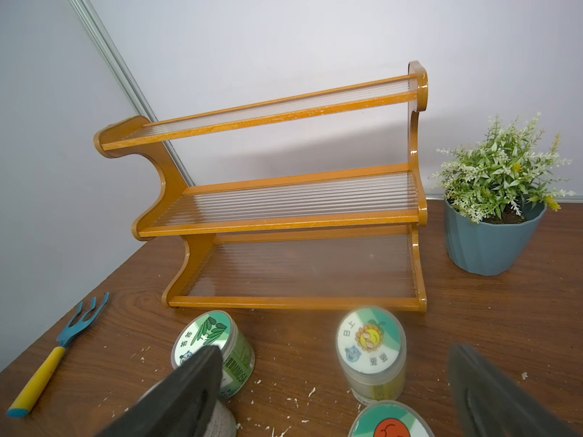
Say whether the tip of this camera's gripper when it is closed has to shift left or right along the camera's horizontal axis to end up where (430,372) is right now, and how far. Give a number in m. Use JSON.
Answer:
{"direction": "right", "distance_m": 0.174}

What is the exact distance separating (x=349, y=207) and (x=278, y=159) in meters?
0.386

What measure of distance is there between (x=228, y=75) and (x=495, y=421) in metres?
0.708

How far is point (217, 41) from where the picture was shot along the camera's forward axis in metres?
0.589

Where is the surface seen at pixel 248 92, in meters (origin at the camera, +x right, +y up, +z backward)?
(-0.101, 0.291, -0.628)

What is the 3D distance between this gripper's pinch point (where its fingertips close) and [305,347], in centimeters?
33.2

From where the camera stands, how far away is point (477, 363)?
7.0 cm

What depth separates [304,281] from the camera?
482 millimetres

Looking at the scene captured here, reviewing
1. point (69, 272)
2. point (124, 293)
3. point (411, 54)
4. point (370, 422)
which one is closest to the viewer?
point (370, 422)

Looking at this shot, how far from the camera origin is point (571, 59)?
0.349 meters

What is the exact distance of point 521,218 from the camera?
0.994 ft

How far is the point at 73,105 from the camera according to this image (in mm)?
693

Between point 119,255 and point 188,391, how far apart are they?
84.2 cm

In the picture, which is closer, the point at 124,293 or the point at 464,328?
the point at 464,328

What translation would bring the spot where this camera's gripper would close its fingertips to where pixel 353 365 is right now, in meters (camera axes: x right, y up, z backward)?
(0.057, -0.104, -0.175)

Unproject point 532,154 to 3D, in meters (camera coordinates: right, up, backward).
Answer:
(0.322, 0.080, -0.287)

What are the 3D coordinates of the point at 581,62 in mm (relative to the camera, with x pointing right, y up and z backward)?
(483, 245, -345)

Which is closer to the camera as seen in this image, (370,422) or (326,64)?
(370,422)

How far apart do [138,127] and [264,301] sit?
1.119ft

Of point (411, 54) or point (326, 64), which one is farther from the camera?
point (326, 64)

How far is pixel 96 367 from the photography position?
1.591 ft

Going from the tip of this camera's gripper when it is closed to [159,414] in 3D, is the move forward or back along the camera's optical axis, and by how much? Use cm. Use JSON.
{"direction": "back", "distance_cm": 2.0}

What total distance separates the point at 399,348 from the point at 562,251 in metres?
0.378

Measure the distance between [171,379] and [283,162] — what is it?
0.649 meters

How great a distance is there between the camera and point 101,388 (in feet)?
1.472

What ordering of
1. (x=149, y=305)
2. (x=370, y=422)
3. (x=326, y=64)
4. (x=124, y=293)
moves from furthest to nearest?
(x=124, y=293), (x=149, y=305), (x=326, y=64), (x=370, y=422)

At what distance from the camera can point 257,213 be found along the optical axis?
0.426 meters
